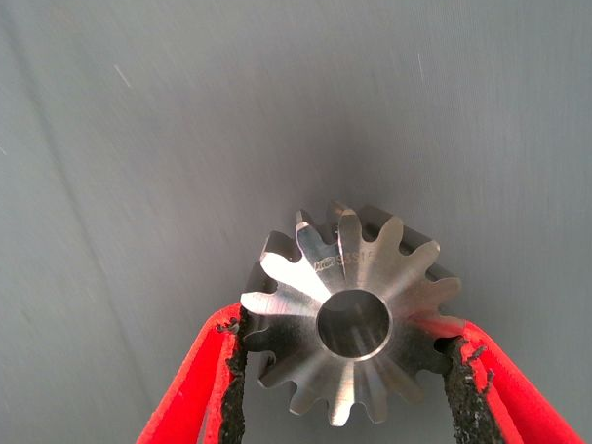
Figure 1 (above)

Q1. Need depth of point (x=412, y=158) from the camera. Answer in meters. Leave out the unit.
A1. 0.142

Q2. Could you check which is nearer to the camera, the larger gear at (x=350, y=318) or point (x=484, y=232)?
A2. larger gear at (x=350, y=318)

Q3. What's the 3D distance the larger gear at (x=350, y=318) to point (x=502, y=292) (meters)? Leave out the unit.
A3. 0.104

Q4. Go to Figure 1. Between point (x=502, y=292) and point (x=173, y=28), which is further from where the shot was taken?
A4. point (x=502, y=292)

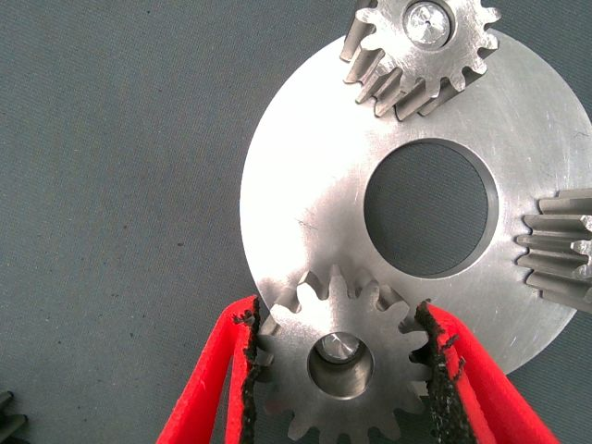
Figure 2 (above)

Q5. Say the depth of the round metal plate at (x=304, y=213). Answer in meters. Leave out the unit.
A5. 0.127

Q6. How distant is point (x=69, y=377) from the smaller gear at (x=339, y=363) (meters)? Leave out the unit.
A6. 0.104

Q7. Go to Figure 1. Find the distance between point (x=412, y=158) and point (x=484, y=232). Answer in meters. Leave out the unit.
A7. 0.043

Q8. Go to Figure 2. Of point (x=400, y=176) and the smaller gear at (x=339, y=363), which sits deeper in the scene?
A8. point (x=400, y=176)

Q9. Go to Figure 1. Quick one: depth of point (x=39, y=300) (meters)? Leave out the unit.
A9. 0.143

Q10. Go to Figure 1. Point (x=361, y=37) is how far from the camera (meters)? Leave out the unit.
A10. 0.133

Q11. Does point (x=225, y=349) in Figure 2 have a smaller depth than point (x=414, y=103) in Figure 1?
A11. yes

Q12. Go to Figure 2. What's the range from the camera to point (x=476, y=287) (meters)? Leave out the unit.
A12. 0.132

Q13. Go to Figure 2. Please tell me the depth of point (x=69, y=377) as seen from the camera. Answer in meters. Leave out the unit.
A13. 0.130

